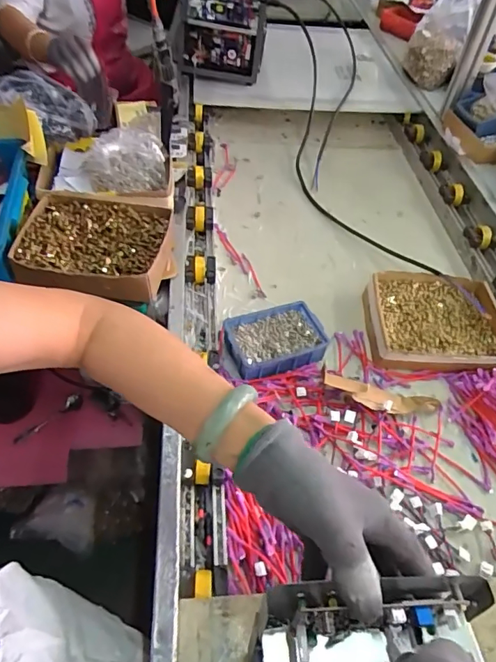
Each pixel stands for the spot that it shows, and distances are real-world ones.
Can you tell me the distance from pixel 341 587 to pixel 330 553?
2.0 centimetres

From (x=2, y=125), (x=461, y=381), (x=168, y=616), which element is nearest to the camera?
(x=168, y=616)

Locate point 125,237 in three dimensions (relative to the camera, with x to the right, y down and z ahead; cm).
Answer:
(-19.7, -15.0, 76.2)

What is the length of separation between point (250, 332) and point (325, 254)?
304 mm

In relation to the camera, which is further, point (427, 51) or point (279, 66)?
point (279, 66)

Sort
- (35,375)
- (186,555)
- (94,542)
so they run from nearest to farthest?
(186,555) → (35,375) → (94,542)

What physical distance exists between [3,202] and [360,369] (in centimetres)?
62.2

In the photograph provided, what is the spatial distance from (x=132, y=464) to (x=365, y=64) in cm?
138.4

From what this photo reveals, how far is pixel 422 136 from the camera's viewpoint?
1238mm

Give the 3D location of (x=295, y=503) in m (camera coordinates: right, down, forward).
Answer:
(0.033, 0.118, 0.325)

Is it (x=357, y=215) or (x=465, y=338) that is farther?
(x=357, y=215)

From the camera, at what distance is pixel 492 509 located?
0.62 metres

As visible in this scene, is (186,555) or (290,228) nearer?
(186,555)

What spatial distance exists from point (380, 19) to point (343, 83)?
51.9 cm

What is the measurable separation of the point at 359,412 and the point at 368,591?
42.1 centimetres

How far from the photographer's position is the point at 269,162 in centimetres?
118.3

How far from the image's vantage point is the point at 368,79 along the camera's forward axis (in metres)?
1.44

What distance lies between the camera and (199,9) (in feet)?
3.97

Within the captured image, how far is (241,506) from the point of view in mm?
580

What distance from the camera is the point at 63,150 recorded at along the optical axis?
2.961ft

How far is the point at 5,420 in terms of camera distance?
99.4 centimetres

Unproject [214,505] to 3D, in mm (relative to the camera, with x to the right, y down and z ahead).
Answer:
(-41, 211, 573)

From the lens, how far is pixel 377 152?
126.0 centimetres
